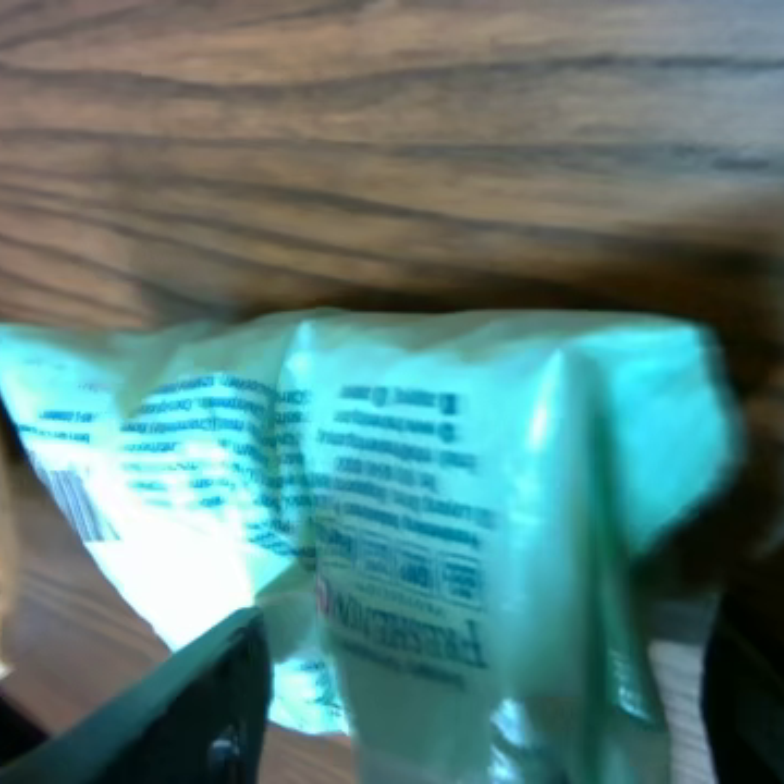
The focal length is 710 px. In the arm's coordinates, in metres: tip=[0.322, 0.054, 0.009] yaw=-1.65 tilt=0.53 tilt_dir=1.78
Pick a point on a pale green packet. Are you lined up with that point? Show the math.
Pale green packet: pixel (406, 478)
Going straight down, the gripper lands at: (482, 648)
Gap right in the image ≈ -0.006 m
Gap up in the image ≈ 0.032 m
Image right, in the arm's axes = (cos(yaw), sin(yaw)) = (cos(-1.65), sin(-1.65)) = (-0.079, -0.997)
Image up, in the arm's axes = (-sin(yaw), cos(yaw)) = (0.997, -0.079)
Move = gap right * image right + gap up * image up = -0.006 * (-0.079, -0.997) + 0.032 * (0.997, -0.079) = (0.032, 0.003) m
New position = tip + move = (0.322, 0.054) + (0.032, 0.003) = (0.354, 0.057) m
Distance to move = sqrt(0.032^2 + 0.003^2) = 0.032 m
Lined up (within 0.02 m)? 0.032 >= 0.02, so no
